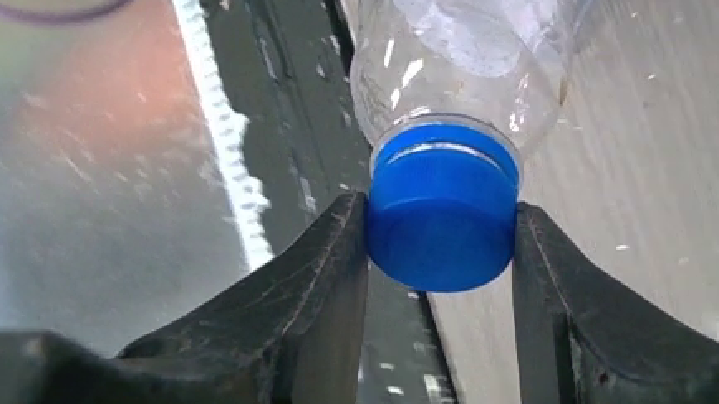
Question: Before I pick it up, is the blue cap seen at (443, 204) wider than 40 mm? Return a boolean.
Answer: False

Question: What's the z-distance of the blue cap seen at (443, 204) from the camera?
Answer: The blue cap seen at (443, 204) sits about 129 mm away.

